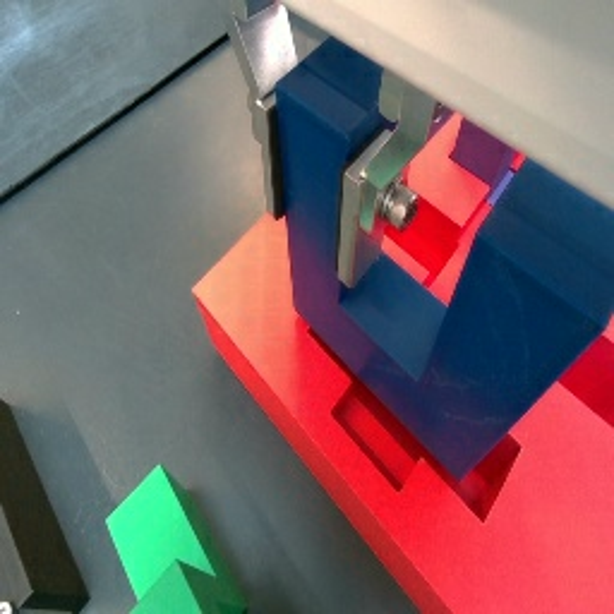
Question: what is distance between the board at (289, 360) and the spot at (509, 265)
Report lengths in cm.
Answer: approx 12.0 centimetres

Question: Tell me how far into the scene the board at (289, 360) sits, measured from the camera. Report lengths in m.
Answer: Somewhere near 0.192 metres.

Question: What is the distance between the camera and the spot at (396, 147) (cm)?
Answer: It's about 11.2 centimetres away.

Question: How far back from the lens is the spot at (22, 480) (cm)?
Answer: Its depth is about 20.7 centimetres.

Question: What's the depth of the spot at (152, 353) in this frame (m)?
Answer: I'd say 0.259 metres.

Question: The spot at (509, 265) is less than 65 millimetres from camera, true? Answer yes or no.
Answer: No

